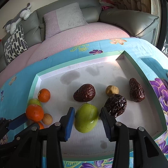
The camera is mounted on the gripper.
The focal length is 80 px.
Prompt: What's the depth of the tan ball @ column 112, row 90 in this frame?
A. 143 mm
B. 299 mm
Response: A. 143 mm

Prompt: How far off is the small tan fruit @ column 47, row 118 from whoever took this picture?
A. 202 mm
B. 290 mm
C. 141 mm
Response: C. 141 mm

Prompt: What's the depth to the surface at column 129, row 68?
A. 94 mm
B. 47 mm
C. 376 mm
D. 188 mm
Response: D. 188 mm

